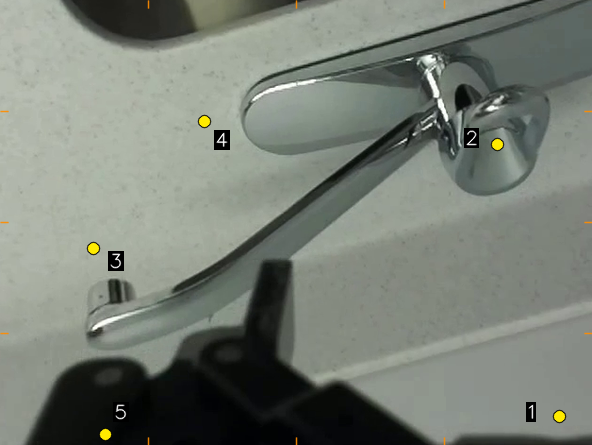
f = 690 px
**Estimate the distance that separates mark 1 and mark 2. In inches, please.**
6.9 inches

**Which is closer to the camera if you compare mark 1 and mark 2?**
Pretty sure it's mark 2.

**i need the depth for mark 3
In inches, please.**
Maybe 19.3 inches.

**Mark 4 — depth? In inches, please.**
Maybe 16.5 inches.

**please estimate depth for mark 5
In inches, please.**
The depth is 3.9 inches.

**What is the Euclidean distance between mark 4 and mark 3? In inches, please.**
Around 5.3 inches, point to point.

